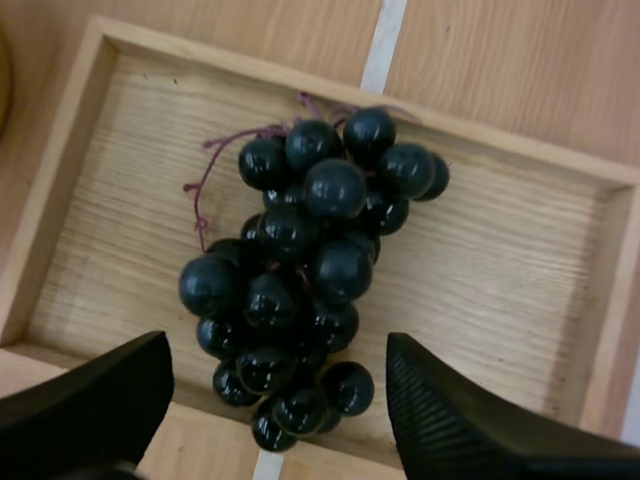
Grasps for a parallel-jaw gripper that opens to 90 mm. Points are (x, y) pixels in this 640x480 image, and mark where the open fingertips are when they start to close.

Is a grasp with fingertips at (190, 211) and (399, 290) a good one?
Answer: Yes

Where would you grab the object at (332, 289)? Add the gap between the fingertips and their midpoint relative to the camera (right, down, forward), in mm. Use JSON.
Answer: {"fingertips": [[204, 208], [393, 291]], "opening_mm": 80, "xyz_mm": [-9, 2, 151]}

